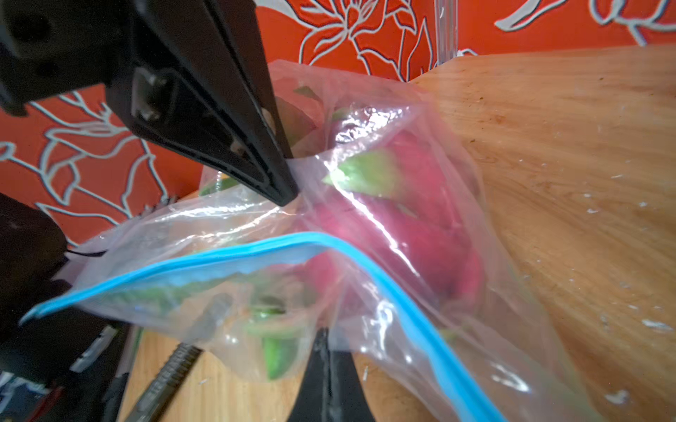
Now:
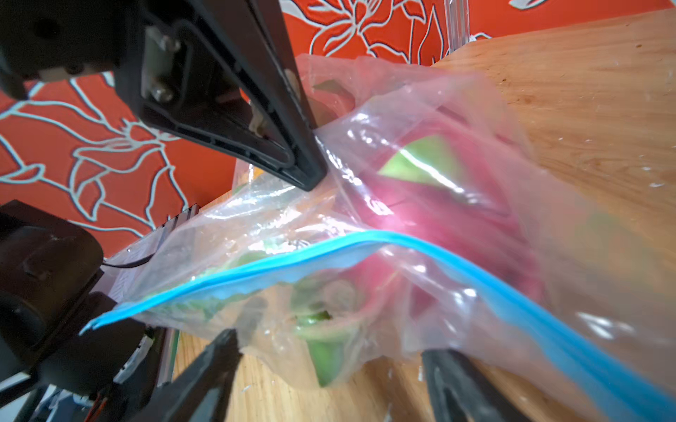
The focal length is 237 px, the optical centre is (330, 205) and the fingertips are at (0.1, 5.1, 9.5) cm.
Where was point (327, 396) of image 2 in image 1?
[278, 391]
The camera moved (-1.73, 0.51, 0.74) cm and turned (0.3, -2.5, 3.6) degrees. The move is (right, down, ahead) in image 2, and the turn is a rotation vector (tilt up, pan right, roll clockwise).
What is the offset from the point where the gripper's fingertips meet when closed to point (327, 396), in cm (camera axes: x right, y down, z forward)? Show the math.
Match in image 1: (278, 391)
Lens distortion: small
With the camera's turn undone = (278, 391) rotated by (-0.3, 2.5, -3.6) degrees = (300, 394)
Parallax in x = 300 - 327 = -27 px
Pixels from centre = 300 - 330 = -30 px
Depth = (focal length * move right - pixels from centre * move ahead) / parallax = (237 * (-1.73) - (-30) * 0.74) / (-27) = (-410.01 - (-22.2)) / (-27) = -387.81 / (-27) = 14.4 cm
Right of the camera ~ -0.2 cm
Down from the camera ~ 10.8 cm
Offset = (right, down, depth) - fingertips = (-0.2, 10.8, 14.4) - (0.1, 5.1, 9.5) = (-0.3, 5.7, 4.9) cm
If I closed now, would that point be between the fingertips? no
